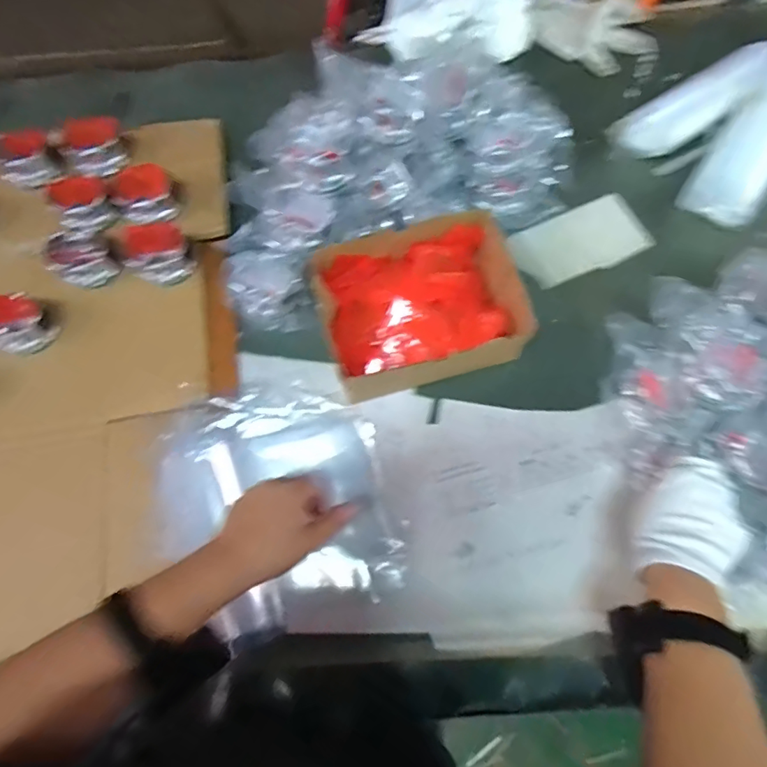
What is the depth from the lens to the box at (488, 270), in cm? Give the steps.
Edge pixels: (323, 330), (519, 275)
Actual size across the line of sight ≈ 22.9 cm
Apparent size = √((519 − 323)² + (330 − 275)²) = 204 px
Focal length ≈ 510 px
Distance = focal length × actual size / apparent size = 510 × 22.9 / 204 = 57.2 cm
